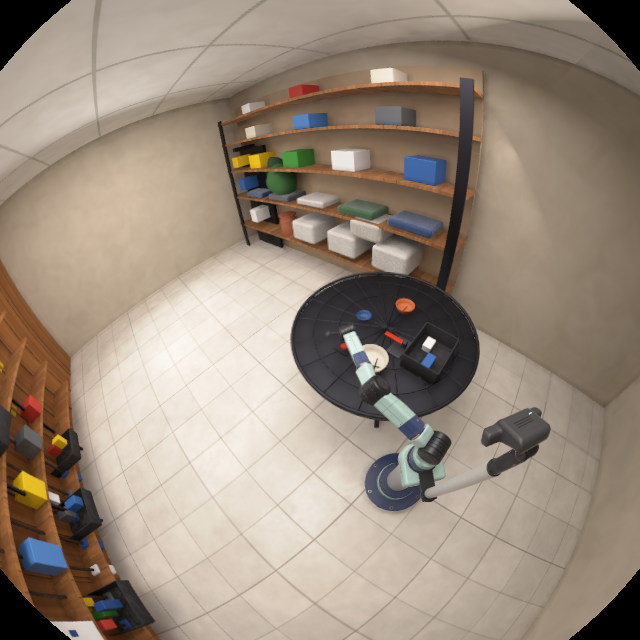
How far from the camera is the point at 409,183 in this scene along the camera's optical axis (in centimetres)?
174.9

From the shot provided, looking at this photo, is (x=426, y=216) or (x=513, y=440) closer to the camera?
(x=513, y=440)

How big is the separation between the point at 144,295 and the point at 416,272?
176.09 inches

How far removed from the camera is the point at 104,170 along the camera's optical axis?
7.081 ft

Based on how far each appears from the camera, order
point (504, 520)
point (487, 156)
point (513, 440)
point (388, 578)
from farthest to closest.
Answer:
point (487, 156)
point (504, 520)
point (388, 578)
point (513, 440)

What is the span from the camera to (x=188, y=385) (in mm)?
2350

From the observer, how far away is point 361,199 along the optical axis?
2631 mm

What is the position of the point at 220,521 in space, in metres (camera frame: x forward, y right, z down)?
(1.365, -0.794, 1.608)

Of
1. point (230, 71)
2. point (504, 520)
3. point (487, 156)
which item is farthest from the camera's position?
point (230, 71)

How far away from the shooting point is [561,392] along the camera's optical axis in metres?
1.70

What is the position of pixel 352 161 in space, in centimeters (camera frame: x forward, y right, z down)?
(206.4, 32.4, -157.8)

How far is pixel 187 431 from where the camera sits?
1961 millimetres

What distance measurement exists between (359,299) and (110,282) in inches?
161.73

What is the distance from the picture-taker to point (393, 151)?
1.97 meters

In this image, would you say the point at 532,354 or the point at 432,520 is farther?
the point at 532,354

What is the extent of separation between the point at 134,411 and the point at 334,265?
3.43 m

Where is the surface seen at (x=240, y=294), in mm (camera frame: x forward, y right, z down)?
(3417, -1158, -371)

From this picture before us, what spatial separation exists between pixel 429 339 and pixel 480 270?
1.37 metres

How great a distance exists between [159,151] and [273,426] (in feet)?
14.20

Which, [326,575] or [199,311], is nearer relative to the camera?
[326,575]

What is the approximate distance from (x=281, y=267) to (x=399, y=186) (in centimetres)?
224.8

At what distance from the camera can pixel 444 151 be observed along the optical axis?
63.77 inches

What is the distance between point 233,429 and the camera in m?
1.98
